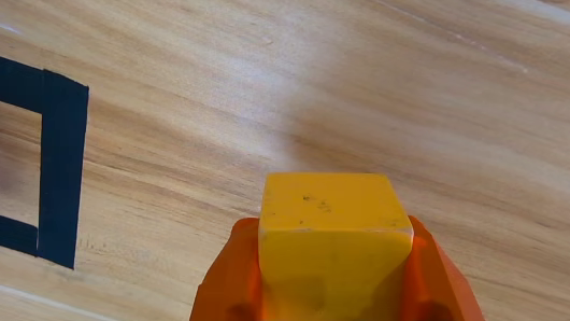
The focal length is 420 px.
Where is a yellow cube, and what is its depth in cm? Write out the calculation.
Pixel: (335, 229)
Edges: (259, 254), (408, 254)
Size in the image = 408 - 259 = 149 px
Actual size: about 4.1 cm
Depth = focal length * actual size / size in the image = 420 * 4.1 / 149 = 11.6 cm
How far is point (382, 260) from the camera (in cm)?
11.8
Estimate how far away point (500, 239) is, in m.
0.197
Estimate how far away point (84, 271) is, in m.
0.226
